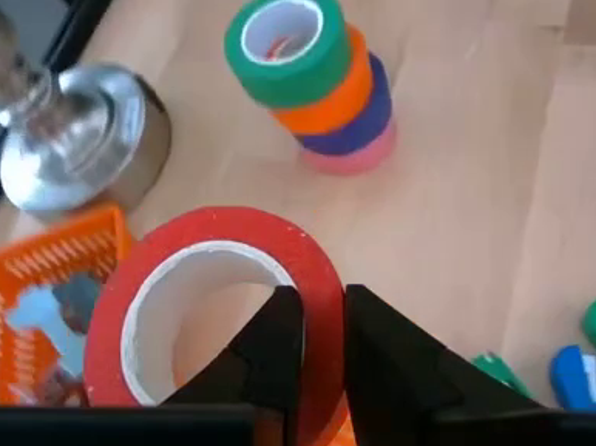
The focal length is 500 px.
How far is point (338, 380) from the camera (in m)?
0.10
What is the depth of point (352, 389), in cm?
9.3
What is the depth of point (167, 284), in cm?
11.5
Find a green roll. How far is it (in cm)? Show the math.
Position in the image: (286, 33)
Edge pixels: (231, 66), (345, 28)
Size in the image = √((345 − 231)² + (66 − 28)²) = 120 px
Physical size ≈ 5.6 cm
Distance from the camera = focal length × physical size ÷ size in the image = 500 × 5.6 ÷ 120 = 23.3 cm
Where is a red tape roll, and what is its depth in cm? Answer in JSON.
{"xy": [224, 246], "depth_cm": 11.0}
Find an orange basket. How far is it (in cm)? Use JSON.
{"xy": [5, 357], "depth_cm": 29.6}
